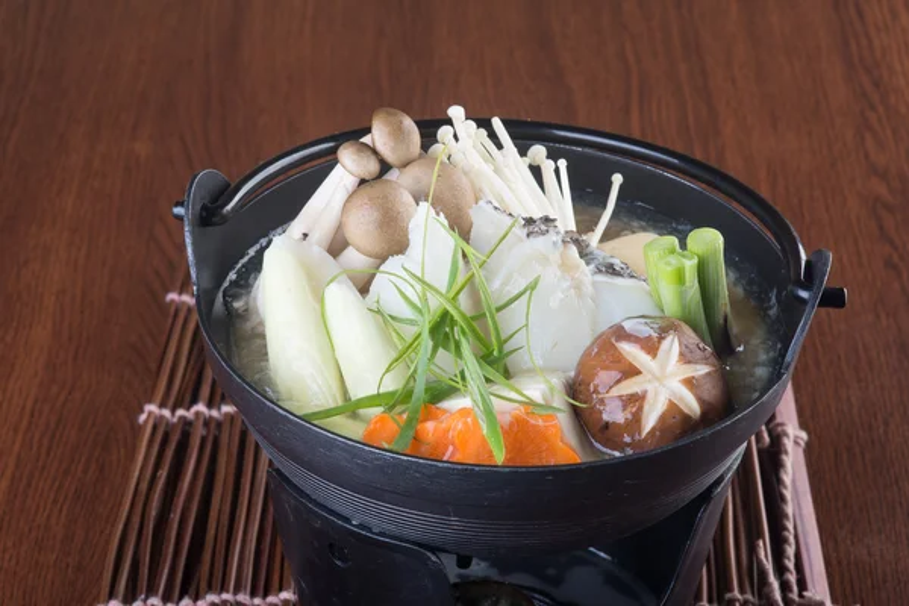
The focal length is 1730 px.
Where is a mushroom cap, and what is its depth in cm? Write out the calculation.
Location: (635, 396)
Endpoints: (576, 399), (721, 368)
Apparent size = sqrt((721 - 576)^2 + (399 - 368)^2) = 148 px
True size: about 4.7 cm
Distance from the camera = focal length * true size / apparent size = 1730 * 4.7 / 148 = 54.9 cm
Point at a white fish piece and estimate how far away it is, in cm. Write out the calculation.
Location: (550, 294)
Endpoints: (488, 202), (571, 370)
Apparent size = sqrt((571 - 488)^2 + (370 - 202)^2) = 187 px
True size: about 6.3 cm
Distance from the camera = focal length * true size / apparent size = 1730 * 6.3 / 187 = 58.3 cm
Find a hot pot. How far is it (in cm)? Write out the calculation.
Location: (493, 488)
Endpoints: (211, 365), (843, 302)
Apparent size = sqrt((843 - 211)^2 + (365 - 302)^2) = 635 px
True size: about 20.0 cm
Distance from the camera = focal length * true size / apparent size = 1730 * 20.0 / 635 = 54.5 cm
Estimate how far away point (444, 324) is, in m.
0.555
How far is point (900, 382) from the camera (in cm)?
74.7
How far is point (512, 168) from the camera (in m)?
0.646
